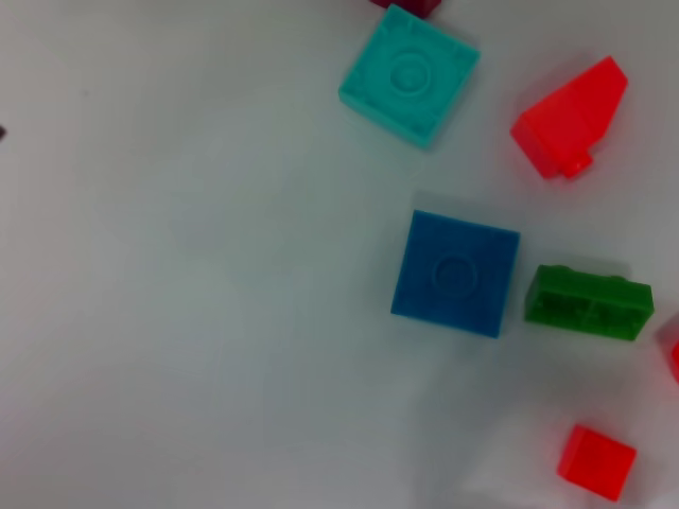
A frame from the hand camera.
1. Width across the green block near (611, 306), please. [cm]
1.7 cm.
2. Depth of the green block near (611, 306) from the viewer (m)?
0.184 m.
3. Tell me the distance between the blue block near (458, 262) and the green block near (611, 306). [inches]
1.8 in.
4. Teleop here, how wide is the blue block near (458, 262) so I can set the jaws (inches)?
1.2 in.
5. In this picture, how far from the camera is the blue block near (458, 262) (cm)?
18.9 cm.
